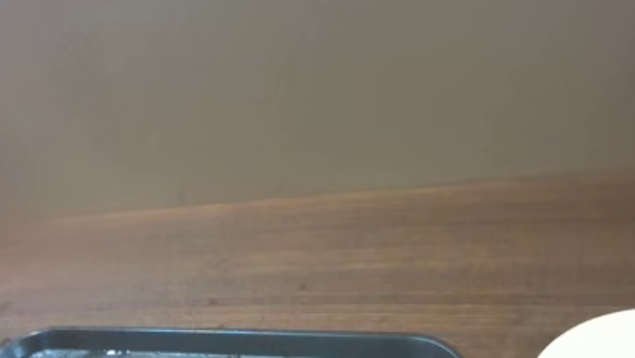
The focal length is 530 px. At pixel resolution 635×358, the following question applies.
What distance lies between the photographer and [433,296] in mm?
423

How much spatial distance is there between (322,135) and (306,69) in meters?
0.079

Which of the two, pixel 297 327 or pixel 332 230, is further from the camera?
pixel 332 230

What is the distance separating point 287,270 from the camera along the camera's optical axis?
51.4 centimetres

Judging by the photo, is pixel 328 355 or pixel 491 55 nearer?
pixel 328 355

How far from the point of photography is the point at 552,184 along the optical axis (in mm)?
559

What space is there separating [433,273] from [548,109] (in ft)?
0.767

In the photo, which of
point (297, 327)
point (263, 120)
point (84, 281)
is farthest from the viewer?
point (263, 120)

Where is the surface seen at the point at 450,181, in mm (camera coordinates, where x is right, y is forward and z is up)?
(156, 617, -3)

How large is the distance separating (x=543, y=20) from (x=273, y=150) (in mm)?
334

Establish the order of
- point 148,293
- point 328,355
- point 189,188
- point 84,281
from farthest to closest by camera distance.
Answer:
point 189,188 > point 84,281 > point 148,293 > point 328,355

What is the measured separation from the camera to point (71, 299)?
0.557m

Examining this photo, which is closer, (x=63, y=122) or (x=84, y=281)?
(x=84, y=281)

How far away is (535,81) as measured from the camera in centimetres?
54.5

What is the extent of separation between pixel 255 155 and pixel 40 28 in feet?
1.003

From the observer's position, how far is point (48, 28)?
67.7 centimetres

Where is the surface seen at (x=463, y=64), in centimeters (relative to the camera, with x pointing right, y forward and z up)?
(15.4, 55.8, 11.9)

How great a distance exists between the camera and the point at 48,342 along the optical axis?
0.473 metres

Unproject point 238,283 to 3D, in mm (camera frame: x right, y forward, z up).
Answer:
(-75, 512, -100)

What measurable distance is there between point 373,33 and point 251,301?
11.95 inches

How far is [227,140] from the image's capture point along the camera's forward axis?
0.675 m

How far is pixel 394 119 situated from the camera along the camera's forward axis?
1.981 feet

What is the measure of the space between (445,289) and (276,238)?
0.703ft
